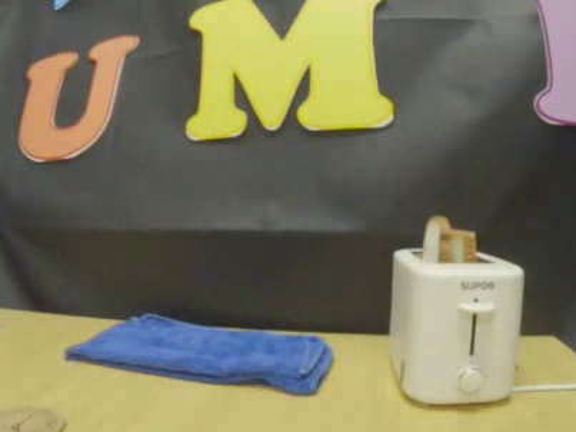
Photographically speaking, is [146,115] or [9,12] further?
[9,12]

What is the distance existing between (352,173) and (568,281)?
0.377 meters

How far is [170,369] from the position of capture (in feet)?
1.742

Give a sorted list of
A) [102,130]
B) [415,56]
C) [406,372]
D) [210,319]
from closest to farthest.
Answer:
[406,372], [415,56], [210,319], [102,130]

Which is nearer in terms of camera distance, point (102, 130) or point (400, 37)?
point (400, 37)

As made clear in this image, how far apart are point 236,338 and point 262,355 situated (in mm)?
85

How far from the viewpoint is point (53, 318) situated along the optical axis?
804 millimetres

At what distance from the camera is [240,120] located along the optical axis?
30.03 inches

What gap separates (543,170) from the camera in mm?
578

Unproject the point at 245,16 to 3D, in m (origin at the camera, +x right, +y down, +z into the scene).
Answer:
(-0.082, -0.419, 0.769)

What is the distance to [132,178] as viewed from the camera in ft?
2.691

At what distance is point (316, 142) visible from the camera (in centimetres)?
71.7

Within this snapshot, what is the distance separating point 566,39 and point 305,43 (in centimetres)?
41.4

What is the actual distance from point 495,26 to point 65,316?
0.966 m

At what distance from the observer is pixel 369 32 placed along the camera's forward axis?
0.682 meters

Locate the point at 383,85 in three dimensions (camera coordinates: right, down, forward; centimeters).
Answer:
(14.3, -23.3, 67.3)

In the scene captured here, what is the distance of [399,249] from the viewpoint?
66.3cm

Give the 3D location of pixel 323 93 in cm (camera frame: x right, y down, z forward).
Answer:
(5.4, -22.4, 71.2)

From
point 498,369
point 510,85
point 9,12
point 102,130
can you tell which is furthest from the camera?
point 9,12

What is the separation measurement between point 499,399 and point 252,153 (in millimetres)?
553

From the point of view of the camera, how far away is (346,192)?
2.267 feet

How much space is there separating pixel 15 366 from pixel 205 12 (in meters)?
0.760
